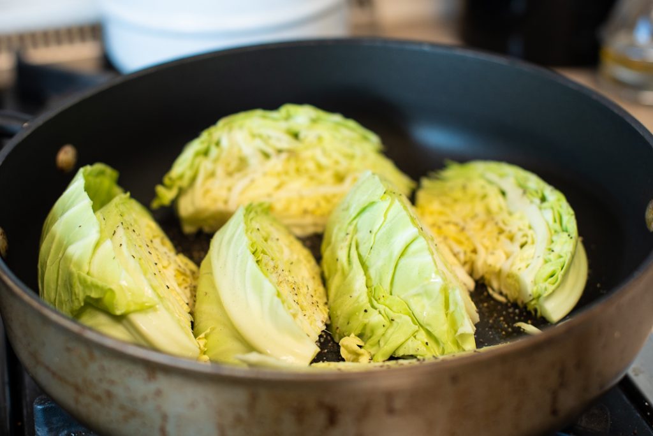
<question>Width of the cabbage wedge @ x=273, y=167 please.
[1] 0.065 meters [2] 0.040 meters [3] 0.104 meters</question>
<answer>[1] 0.065 meters</answer>
<question>Compute the depth of the cabbage wedge @ x=273, y=167 in camera coordinates.
[1] 0.247 meters [2] 1.139 meters [3] 0.530 meters</question>
<answer>[3] 0.530 meters</answer>
